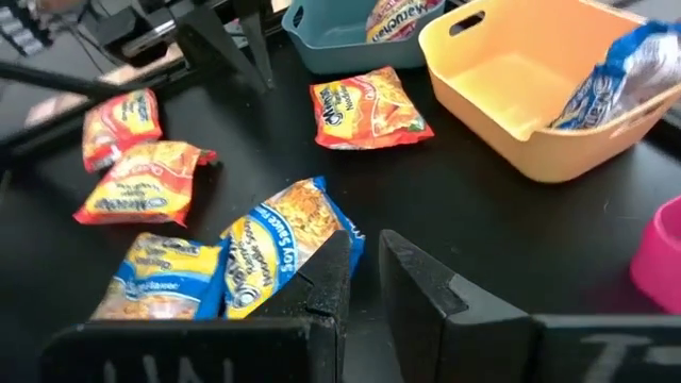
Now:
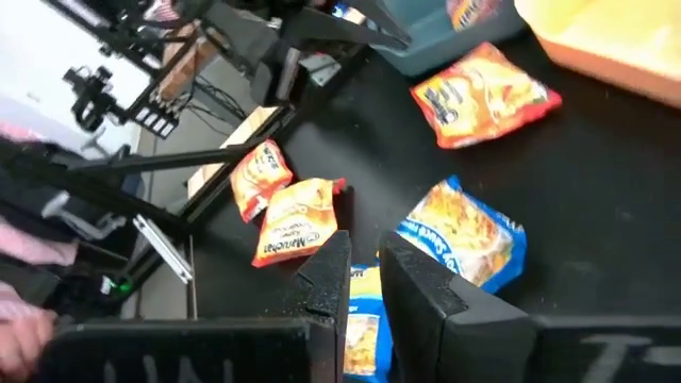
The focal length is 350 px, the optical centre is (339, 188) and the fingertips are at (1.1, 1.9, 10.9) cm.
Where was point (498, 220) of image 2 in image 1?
[345, 226]
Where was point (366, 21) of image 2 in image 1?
out of view
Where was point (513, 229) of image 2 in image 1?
[355, 236]
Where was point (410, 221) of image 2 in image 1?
[263, 208]
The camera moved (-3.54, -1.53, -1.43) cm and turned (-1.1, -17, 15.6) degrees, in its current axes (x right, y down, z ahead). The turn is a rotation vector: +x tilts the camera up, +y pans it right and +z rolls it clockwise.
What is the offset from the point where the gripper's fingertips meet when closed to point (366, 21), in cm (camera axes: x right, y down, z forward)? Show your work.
In image 1: out of view, so can't triangulate
Depth by eye ≈ 25.6 cm
Right of the camera = (x - centre x) × depth / focal length = (366 - 339) × 25.6 / 350 = 2.0 cm
Down from the camera = (y - centre y) × depth / focal length = (21 - 188) × 25.6 / 350 = -12.2 cm
Offset = (right, down, depth) - fingertips = (2.0, -12.2, 25.6) - (1.1, 1.9, 10.9) = (0.9, -14.1, 14.7) cm
Between the fingers? no
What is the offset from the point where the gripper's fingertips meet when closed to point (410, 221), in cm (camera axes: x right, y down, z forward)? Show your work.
In image 1: (263, 208)
Lens distortion: small
Corrected for the turn = (263, 208) rotated by (1.1, 17, -15.6) degrees = (374, 206)
Shift in x = 374 - 410 = -36 px
Pixels from centre = 374 - 339 = 35 px
Depth = (focal length × move right - pixels from centre × move ahead) / shift = (350 × (-3.54) - 35 × (-1.43)) / (-36) = (-1239 - (-50.05)) / (-36) = -1188.95 / (-36) = 33.0 cm
Right of the camera = (x - centre x) × depth / focal length = (410 - 339) × 33.0 / 350 = 6.7 cm
Down from the camera = (y - centre y) × depth / focal length = (221 - 188) × 33.0 / 350 = 3.1 cm
Offset = (right, down, depth) - fingertips = (6.7, 3.1, 33.0) - (1.1, 1.9, 10.9) = (5.6, 1.2, 22.1) cm
Between the fingers? no
